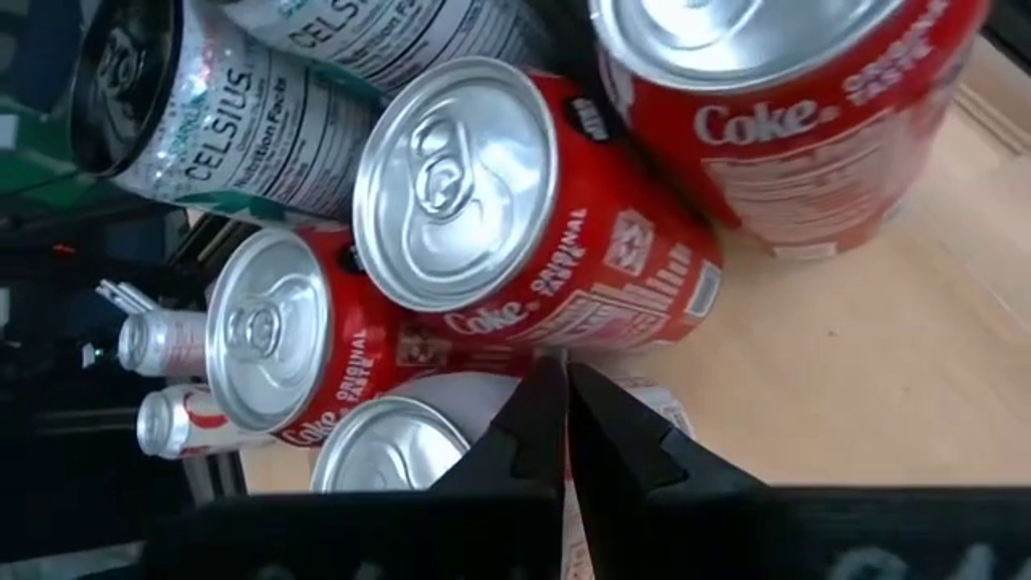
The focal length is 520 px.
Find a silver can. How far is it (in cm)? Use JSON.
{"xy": [163, 332], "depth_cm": 49.3}
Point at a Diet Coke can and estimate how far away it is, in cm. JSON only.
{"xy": [184, 429], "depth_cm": 44.7}
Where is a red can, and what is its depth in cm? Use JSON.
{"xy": [316, 345], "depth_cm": 12.3}
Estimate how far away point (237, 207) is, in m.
0.136
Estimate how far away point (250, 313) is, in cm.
13.7
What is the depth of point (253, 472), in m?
0.568
